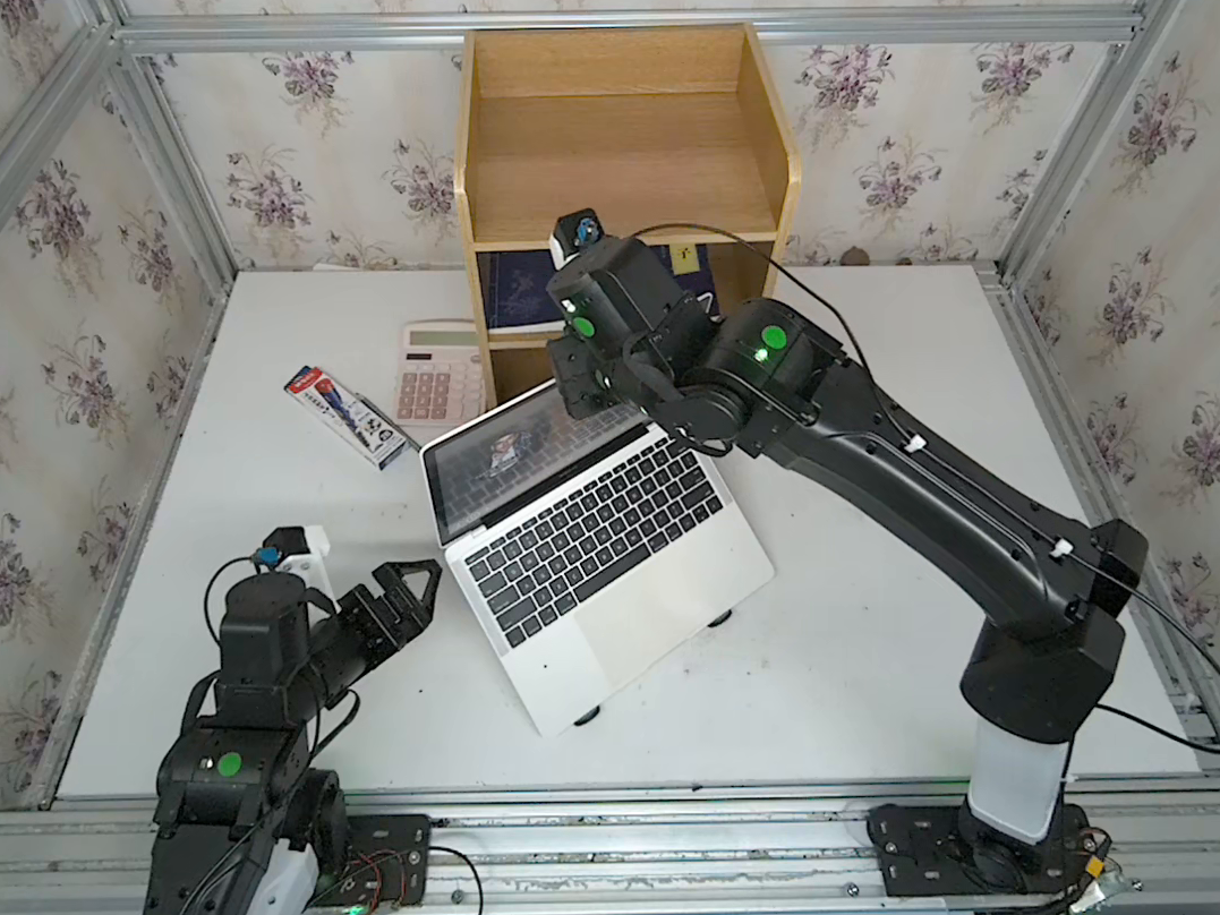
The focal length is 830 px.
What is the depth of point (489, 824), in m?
0.775
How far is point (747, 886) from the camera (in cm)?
73.9
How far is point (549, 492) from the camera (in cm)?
85.8
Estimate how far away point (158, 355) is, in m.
1.098
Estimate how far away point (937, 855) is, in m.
0.745
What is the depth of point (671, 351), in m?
0.500
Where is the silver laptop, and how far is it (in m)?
(582, 553), 0.857 m
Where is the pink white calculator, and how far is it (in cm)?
(440, 369), 107.5 cm
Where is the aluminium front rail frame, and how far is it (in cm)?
(774, 887), 73.9 cm
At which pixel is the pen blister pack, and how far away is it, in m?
(352, 416), 1.043 m
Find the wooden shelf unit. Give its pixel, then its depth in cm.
(680, 140), 91.8 cm
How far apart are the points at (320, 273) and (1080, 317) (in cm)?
109.8
